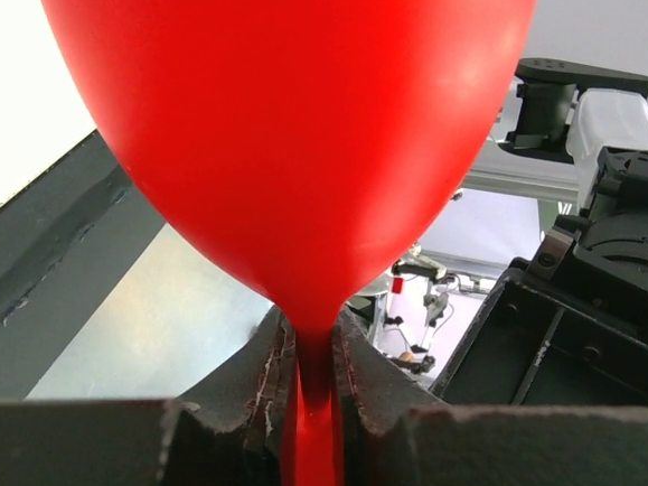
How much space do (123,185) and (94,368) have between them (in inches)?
6.46

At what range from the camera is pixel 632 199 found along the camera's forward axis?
0.273 metres

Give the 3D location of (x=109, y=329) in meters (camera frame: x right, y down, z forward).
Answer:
(-0.194, 0.078, 0.433)

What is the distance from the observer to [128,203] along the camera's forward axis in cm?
43.2

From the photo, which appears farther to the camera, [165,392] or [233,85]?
[165,392]

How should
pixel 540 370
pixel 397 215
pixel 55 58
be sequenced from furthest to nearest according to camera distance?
pixel 55 58 > pixel 540 370 > pixel 397 215

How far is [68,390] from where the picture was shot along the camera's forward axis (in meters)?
0.394

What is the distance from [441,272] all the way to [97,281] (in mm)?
2108

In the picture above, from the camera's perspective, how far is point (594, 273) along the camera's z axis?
18.1 cm

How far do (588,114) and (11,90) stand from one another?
17.85 inches

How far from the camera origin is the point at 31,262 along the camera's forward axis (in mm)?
334

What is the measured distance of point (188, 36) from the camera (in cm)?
7.0

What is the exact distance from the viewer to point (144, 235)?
0.464 metres

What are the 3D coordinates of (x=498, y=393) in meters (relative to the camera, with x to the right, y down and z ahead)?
(0.059, 0.051, 0.163)

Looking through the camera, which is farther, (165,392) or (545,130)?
(165,392)

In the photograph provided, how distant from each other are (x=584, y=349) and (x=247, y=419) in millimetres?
153

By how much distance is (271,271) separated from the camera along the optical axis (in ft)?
0.318

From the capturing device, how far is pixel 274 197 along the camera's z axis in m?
0.085

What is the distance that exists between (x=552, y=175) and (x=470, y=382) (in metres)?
0.748

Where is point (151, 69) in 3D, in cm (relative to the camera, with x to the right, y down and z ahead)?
(-2.6, -2.6, 7.4)

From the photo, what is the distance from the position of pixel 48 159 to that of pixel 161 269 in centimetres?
19.4

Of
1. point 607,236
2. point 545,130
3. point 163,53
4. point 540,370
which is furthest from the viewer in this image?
point 545,130

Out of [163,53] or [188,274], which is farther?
[188,274]
